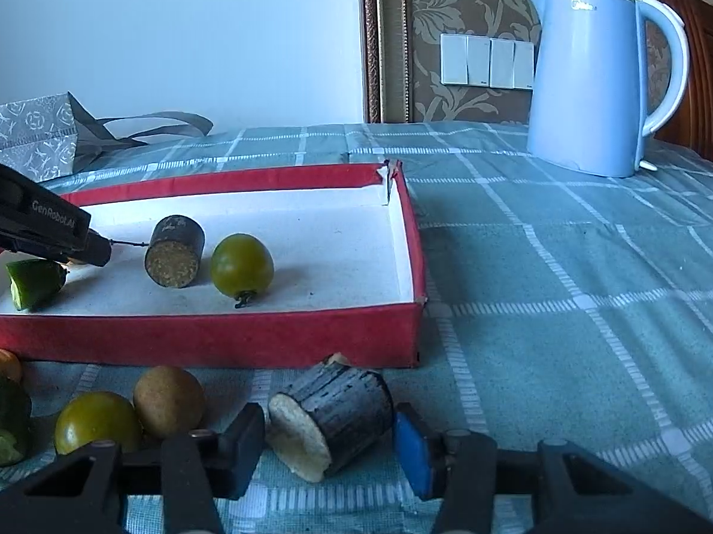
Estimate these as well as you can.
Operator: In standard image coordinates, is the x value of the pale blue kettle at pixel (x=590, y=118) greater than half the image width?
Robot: Yes.
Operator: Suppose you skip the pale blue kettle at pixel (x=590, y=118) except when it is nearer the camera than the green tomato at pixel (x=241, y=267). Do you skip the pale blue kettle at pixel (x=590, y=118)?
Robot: Yes.
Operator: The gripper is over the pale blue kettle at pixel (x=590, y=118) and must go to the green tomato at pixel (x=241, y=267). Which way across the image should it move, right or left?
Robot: Left.
